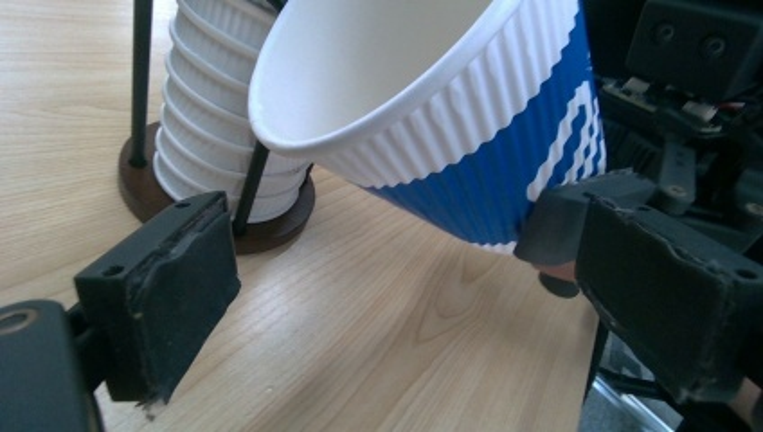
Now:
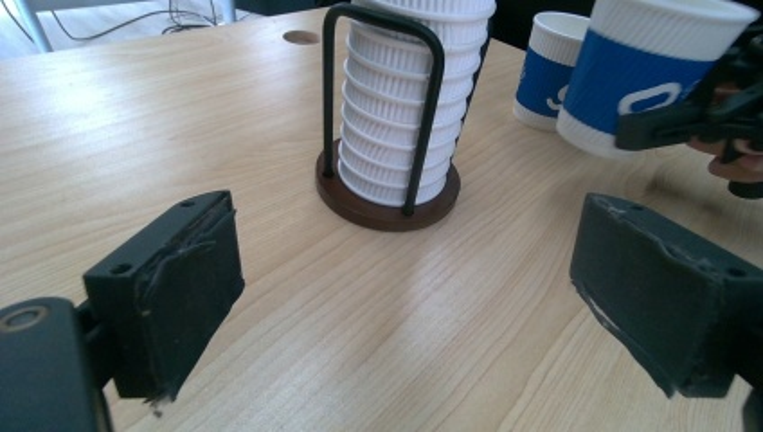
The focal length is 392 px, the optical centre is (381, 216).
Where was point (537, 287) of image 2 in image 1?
[379, 341]
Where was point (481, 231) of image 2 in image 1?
[328, 265]
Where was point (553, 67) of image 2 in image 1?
hidden
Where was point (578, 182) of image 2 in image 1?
hidden
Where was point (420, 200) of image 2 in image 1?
[255, 218]
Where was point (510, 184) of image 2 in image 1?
[373, 213]
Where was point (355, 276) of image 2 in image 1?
hidden
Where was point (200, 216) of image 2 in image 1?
on the gripper
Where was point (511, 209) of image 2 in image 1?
[369, 243]
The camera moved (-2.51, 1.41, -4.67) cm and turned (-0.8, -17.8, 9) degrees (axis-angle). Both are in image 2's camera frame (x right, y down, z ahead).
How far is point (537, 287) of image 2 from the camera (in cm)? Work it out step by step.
In image 1: (379, 341)
Lens distortion: small
Corrected for the turn = (379, 341) rotated by (0.8, 17.8, -9) degrees = (525, 331)
Shift in y = 331 − 287 = 44 px
Pixels from centre = 331 − 216 = 115 px
Depth = (focal length × move down − pixels from centre × move ahead) / shift = (392 × 1.41 − 115 × (-4.67)) / 44 = (552.72 − (-537.05)) / 44 = 1089.77 / 44 = 24.8 cm
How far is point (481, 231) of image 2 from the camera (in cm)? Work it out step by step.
In image 1: (328, 265)
Lens distortion: small
Corrected for the turn = (328, 265) rotated by (0.8, 17.8, -9) degrees = (458, 258)
Shift in y = 258 − 231 = 27 px
Pixels from centre = 258 − 216 = 42 px
Depth = (focal length × move down − pixels from centre × move ahead) / shift = (392 × 1.41 − 42 × (-4.67)) / 27 = (552.72 − (-196.14)) / 27 = 748.86 / 27 = 27.7 cm
